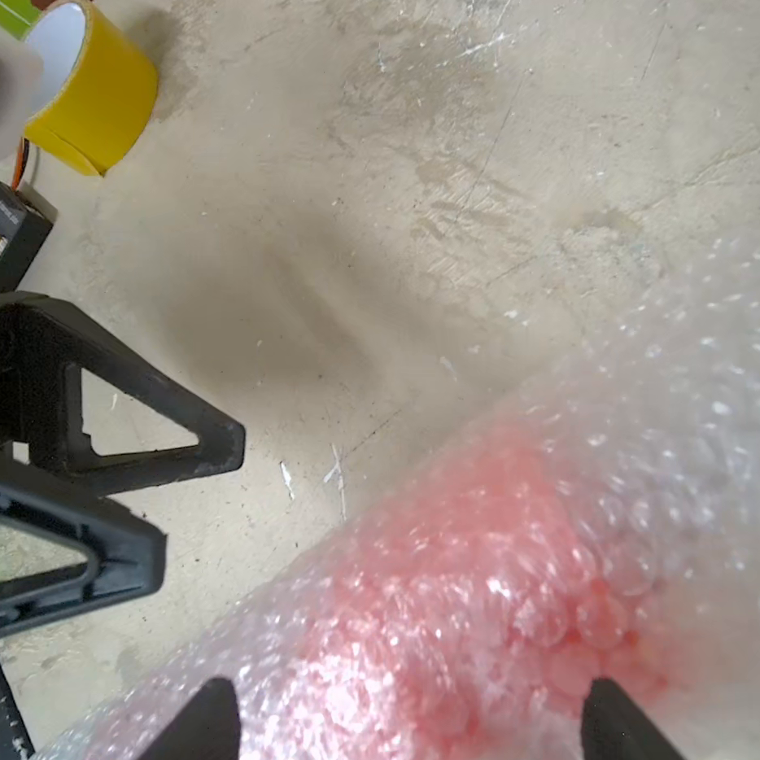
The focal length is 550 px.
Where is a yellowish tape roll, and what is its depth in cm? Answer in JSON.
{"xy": [97, 93], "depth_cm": 33.7}
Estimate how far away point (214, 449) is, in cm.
18.3
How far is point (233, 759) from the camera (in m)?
0.095
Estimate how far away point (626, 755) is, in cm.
7.8
